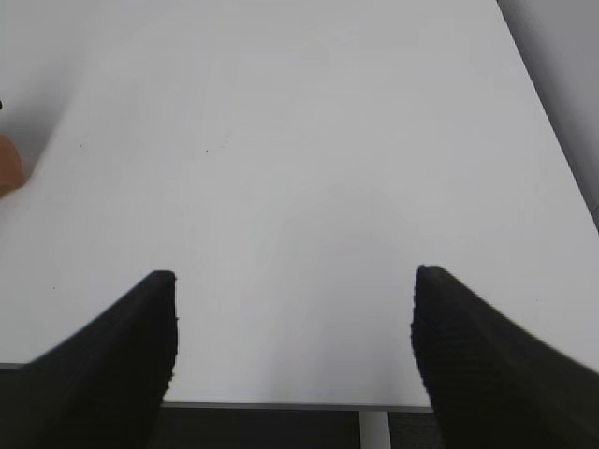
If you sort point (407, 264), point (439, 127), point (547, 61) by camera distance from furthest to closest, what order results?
point (547, 61), point (439, 127), point (407, 264)

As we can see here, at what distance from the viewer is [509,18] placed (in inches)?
24.40

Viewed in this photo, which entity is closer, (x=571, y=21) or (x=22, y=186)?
(x=22, y=186)

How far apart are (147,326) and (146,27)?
0.576 m

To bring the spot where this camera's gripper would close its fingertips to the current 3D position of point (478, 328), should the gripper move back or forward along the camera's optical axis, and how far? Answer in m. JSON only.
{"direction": "back", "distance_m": 0.034}

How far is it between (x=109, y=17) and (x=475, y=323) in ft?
2.112

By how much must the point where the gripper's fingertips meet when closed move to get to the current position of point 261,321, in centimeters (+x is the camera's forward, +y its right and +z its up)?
(23.9, -3.0, -6.4)

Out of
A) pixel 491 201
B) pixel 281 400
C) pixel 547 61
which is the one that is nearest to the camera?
pixel 281 400

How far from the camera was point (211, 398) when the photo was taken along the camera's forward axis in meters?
0.328

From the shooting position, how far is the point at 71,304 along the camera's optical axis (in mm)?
368

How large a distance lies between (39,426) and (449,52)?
0.578 metres

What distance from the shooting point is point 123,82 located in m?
0.527

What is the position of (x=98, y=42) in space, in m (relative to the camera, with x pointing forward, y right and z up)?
(0.570, -0.250, 0.202)

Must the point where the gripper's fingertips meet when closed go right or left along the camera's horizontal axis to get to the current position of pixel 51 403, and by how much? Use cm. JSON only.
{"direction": "left", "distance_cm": 3.5}

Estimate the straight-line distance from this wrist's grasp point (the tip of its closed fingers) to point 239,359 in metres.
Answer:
0.243

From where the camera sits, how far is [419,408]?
1.065 ft

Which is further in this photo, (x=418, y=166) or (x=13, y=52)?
(x=13, y=52)

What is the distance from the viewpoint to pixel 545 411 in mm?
62

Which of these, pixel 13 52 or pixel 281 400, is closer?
pixel 281 400

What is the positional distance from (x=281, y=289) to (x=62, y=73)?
378 millimetres

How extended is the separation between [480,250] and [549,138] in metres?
0.164

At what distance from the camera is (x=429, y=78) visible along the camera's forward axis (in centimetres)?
52.8

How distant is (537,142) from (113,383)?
48.1cm

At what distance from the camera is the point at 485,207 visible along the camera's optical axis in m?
0.422

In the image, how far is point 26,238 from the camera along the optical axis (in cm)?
40.4

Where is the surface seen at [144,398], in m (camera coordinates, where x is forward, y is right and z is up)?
(0.098, -0.033, -0.040)

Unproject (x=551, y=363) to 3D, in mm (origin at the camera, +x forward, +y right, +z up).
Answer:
(76, 41, -26)
